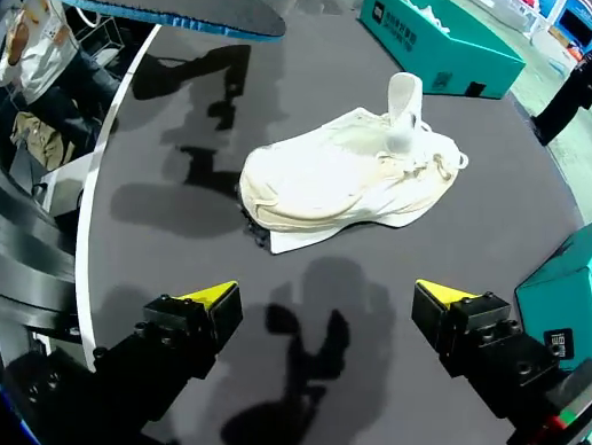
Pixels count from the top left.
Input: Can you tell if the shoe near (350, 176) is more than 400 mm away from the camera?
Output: No
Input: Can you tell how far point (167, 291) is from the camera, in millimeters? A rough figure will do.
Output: 257 mm
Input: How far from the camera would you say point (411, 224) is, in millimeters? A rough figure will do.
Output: 287 mm
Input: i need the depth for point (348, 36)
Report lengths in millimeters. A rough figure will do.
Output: 455 mm
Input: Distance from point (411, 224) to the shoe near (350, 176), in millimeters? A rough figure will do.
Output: 139 mm
